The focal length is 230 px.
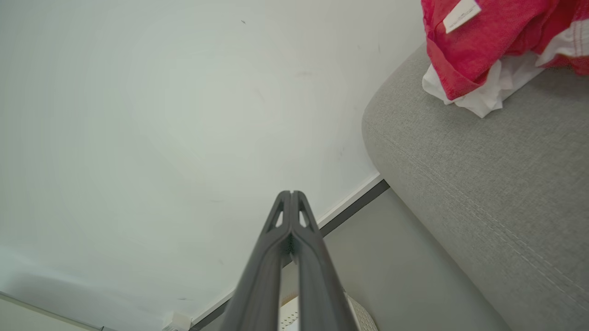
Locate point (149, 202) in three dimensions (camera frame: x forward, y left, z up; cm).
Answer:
(65.1, 42.2, -5.3)

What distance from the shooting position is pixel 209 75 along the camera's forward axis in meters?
0.50

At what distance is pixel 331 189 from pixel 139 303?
887 mm

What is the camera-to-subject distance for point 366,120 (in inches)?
16.86

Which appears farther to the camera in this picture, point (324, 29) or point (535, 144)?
point (324, 29)

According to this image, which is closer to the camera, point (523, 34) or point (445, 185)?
point (523, 34)

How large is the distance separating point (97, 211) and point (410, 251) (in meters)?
0.89

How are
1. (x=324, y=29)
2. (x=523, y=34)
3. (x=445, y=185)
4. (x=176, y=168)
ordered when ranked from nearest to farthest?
1. (x=523, y=34)
2. (x=445, y=185)
3. (x=324, y=29)
4. (x=176, y=168)

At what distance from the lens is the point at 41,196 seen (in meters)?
0.61

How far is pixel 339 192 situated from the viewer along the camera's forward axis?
2.299ft

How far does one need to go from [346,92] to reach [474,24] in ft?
1.32

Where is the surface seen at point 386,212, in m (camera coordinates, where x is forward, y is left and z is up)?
(0.665, -0.278, -0.085)

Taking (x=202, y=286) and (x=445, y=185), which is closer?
(x=445, y=185)

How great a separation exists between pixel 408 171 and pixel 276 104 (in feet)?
1.20

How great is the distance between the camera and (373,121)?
15.51 inches

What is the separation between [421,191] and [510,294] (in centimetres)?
13.0

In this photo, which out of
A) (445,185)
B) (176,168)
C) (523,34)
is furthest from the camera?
(176,168)

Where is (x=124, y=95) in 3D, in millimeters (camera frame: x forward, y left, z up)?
(506, 389, 205)

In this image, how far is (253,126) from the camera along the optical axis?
0.57 metres

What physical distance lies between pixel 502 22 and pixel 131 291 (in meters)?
1.16

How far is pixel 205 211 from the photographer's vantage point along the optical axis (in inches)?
27.06

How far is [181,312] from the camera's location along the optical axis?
928 millimetres

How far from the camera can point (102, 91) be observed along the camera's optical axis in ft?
1.63
